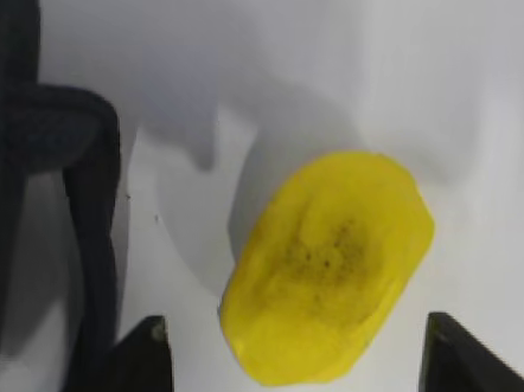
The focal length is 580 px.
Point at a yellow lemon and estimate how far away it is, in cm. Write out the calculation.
Position in the image: (339, 241)
Edges: (253, 378), (390, 159)
Span in the image = sqrt((390 - 253)^2 + (378 - 159)^2) = 258 px
Real span ≈ 6.7 cm
Depth = focal length * real span / span in the image = 580 * 6.7 / 258 = 15.1 cm
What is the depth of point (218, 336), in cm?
19.5
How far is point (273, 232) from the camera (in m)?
0.144
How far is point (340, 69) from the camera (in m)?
0.185
